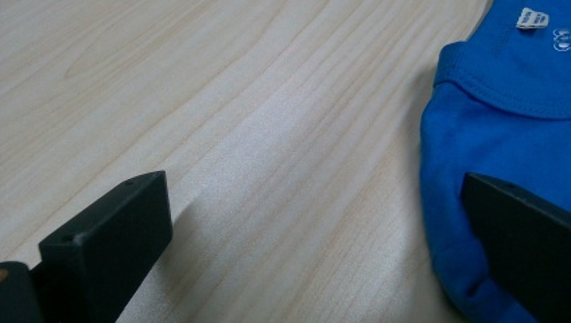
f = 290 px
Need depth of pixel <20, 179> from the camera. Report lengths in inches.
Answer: 4.1 in
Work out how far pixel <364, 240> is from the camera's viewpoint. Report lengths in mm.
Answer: 96 mm
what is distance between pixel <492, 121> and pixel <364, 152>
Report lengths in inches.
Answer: 1.7 in
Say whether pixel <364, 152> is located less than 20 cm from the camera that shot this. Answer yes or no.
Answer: yes
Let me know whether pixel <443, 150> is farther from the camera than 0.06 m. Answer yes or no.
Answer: yes
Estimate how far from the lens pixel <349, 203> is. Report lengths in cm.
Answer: 10.1 cm
